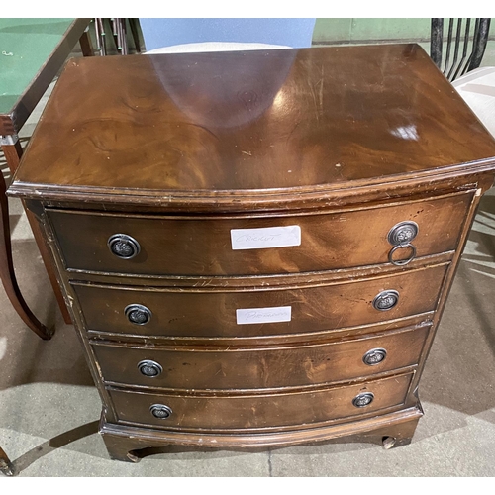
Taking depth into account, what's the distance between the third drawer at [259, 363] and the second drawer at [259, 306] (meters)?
0.138 meters or so.
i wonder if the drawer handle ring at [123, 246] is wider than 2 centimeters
yes
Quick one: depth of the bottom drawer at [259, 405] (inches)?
Roughly 51.1 inches.
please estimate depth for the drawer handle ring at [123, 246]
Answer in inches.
40.9 inches or so.
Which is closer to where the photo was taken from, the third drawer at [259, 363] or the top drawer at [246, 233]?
That's the top drawer.
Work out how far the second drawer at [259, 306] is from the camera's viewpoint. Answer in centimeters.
Estimated at 112.1 centimeters.
